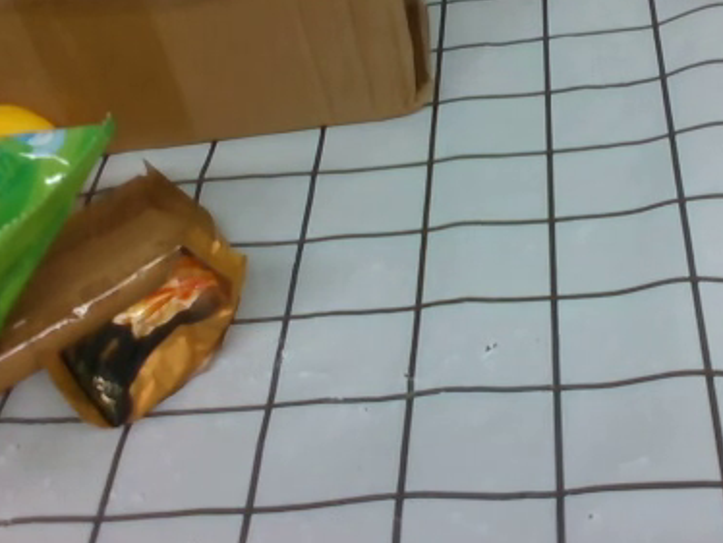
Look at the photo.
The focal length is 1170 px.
Along the camera's viewing axis, point x=134, y=219 is 44 cm out.
From the lens, point x=248, y=109 is about 49 cm away.
Measured in 3D, the distance from the brown wrapper at x=103, y=310 to point x=302, y=387 is 7 cm.
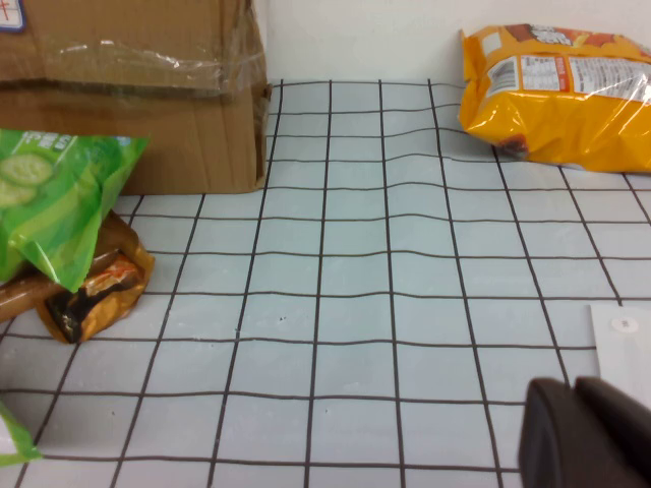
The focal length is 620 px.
Along the camera's viewing axis, point x=272, y=448 is 32 cm out.
From the lens, the brown packet at x=87, y=290 is about 37 cm away.
Measured in 3D, the distance from point x=64, y=14 to the brown packet at x=87, y=290 is 17 cm.
